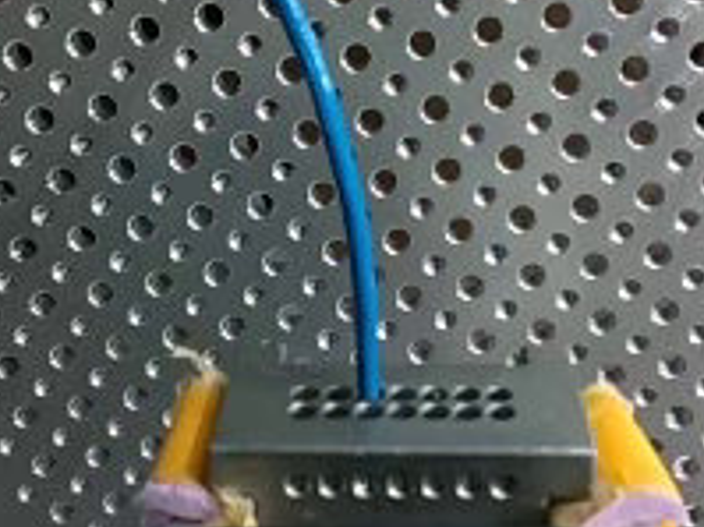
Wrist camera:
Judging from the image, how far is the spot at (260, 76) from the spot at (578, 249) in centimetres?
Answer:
11.3 cm
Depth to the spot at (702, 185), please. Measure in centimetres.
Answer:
32.6 cm
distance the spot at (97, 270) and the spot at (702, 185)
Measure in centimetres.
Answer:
19.5 cm
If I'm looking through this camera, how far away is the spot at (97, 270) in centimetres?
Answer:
35.1 cm
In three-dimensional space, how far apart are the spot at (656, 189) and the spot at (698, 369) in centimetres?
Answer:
6.4 cm
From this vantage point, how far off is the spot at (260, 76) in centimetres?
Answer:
32.2 cm
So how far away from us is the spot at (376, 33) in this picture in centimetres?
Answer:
31.4 cm
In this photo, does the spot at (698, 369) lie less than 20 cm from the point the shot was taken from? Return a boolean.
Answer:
false
